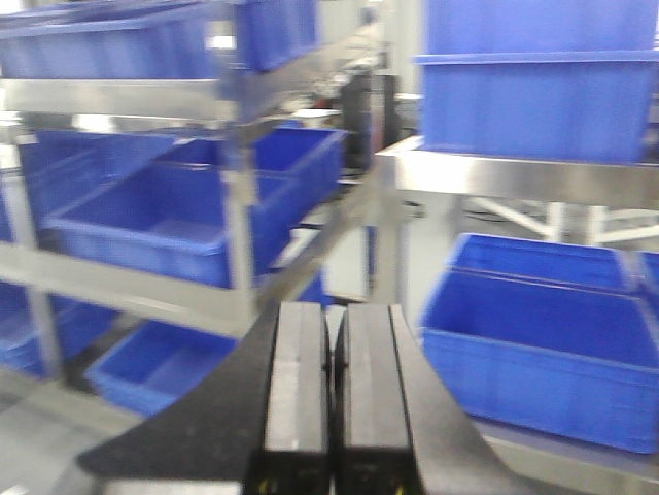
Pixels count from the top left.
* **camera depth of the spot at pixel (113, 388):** 1.306 m.
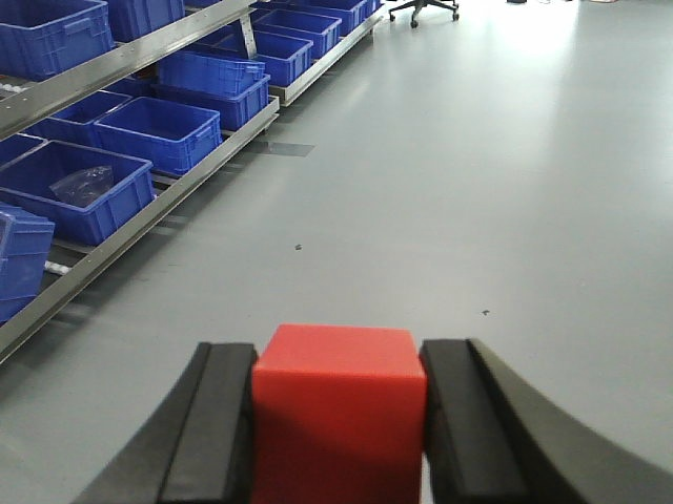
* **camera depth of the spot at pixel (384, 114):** 2.797 m.
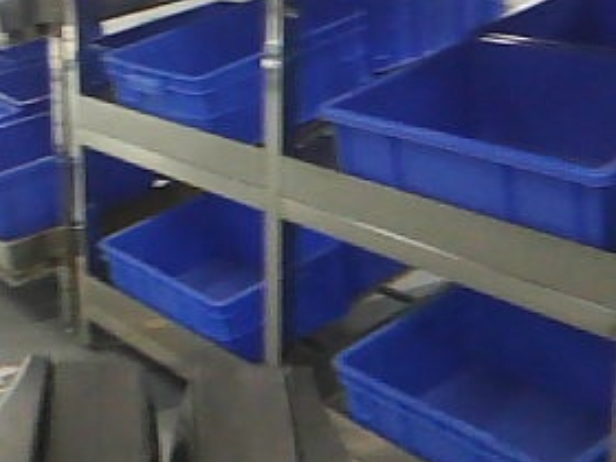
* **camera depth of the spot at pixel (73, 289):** 2.373 m.
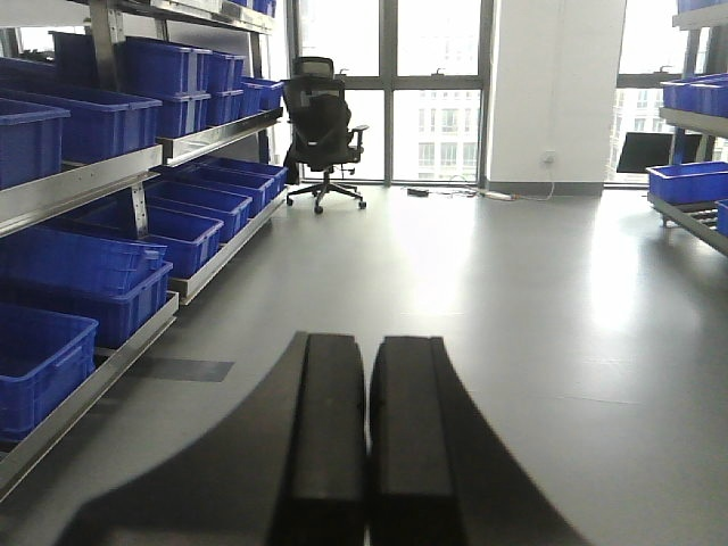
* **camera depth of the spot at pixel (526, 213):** 3.834 m.
